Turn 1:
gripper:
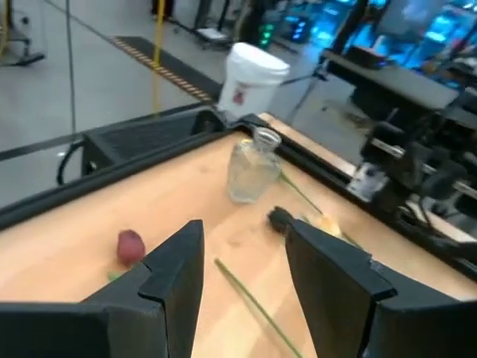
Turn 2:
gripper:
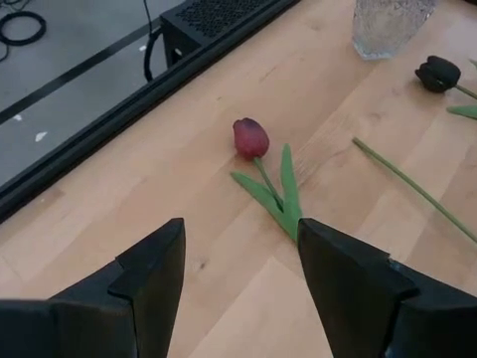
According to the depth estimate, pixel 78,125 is 1.4 m from the camera.
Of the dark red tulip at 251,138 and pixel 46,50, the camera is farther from pixel 46,50.
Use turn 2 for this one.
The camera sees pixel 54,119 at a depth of 1.5 m.
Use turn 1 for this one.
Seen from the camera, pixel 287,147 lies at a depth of 0.8 m.
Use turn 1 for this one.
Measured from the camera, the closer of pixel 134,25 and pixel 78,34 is pixel 78,34.
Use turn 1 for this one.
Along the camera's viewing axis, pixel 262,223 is 0.6 m out.
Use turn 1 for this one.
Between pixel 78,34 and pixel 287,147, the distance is 3.5 m.
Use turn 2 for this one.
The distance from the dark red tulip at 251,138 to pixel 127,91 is 1.5 m.
